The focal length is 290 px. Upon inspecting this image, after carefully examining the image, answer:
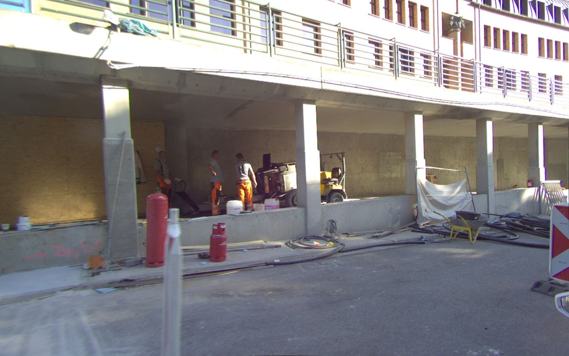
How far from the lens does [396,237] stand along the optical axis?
7.23 meters

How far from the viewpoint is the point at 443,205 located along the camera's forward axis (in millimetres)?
9832

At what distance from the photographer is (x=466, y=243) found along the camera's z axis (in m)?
6.83

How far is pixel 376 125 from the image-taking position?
1290 cm

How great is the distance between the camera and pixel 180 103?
751 cm

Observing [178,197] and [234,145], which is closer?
[178,197]

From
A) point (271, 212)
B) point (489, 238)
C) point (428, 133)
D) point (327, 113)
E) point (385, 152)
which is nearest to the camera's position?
point (271, 212)

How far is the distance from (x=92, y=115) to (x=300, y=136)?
5898 mm

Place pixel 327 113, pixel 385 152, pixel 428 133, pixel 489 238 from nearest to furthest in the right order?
1. pixel 489 238
2. pixel 327 113
3. pixel 385 152
4. pixel 428 133

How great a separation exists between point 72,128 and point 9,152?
1477 millimetres

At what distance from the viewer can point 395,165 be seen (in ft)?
51.3

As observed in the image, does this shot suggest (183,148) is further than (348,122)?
No

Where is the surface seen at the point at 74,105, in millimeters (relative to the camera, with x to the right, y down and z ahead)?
(-5160, -1750, 7088)

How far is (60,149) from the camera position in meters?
7.90

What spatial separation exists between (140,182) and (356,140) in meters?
9.74

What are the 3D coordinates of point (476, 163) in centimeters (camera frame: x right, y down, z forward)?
(743, -64, 1141)

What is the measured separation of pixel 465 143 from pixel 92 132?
2003 centimetres

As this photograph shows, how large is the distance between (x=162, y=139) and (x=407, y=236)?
25.6ft

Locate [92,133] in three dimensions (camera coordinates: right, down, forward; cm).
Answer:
(-550, -126, 826)

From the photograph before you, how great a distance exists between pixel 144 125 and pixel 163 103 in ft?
6.35

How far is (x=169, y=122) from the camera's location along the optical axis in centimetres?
977

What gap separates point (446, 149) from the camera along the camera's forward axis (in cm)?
1780

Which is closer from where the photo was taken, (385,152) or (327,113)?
(327,113)
